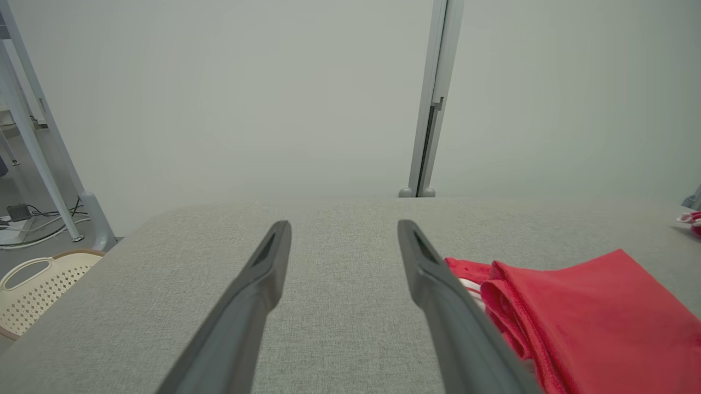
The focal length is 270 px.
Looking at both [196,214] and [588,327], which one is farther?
[196,214]

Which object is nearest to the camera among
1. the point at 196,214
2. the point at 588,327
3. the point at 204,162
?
the point at 588,327

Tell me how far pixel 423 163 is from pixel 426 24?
0.362m

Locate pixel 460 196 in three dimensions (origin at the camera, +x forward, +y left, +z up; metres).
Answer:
(0.866, -0.359, 0.042)

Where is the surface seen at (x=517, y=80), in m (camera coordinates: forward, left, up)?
(0.691, -0.443, 0.343)

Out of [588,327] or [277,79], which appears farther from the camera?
[277,79]

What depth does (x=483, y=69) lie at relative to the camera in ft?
2.226

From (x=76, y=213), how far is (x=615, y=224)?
1.555 m

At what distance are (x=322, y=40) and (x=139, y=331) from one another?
0.667 m

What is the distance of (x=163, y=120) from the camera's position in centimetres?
70.5

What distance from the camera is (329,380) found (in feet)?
0.675

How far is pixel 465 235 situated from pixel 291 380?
28.5 cm

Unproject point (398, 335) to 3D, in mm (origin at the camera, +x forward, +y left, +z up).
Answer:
(237, -44, -113)

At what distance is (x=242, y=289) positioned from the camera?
7.2 cm

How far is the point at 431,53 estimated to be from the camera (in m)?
0.660

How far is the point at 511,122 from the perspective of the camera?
0.747 metres

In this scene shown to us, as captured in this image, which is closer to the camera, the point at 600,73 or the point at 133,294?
the point at 133,294

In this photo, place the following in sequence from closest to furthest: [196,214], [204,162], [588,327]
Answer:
[588,327], [196,214], [204,162]

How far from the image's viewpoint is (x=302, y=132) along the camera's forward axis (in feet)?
2.434

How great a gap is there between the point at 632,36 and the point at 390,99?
646mm

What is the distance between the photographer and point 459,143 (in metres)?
0.775

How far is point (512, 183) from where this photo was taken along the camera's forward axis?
0.842m

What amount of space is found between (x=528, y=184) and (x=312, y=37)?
0.771m
